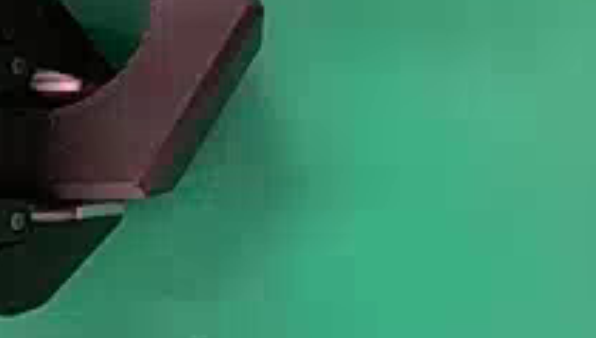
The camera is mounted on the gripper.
### What is the distance between the camera and the spot at pixel column 245, row 134?
[1] 0.04 metres
[2] 0.10 metres
[3] 0.21 metres
3

### Estimate the distance from the camera to the spot at pixel column 293, row 231.
[1] 0.21 metres
[2] 0.08 metres
[3] 0.13 metres
1

### The spot at pixel column 438, row 203 to the spot at pixel column 293, row 231, how far?
[1] 0.06 metres
[2] 0.12 metres
[3] 0.23 metres
1

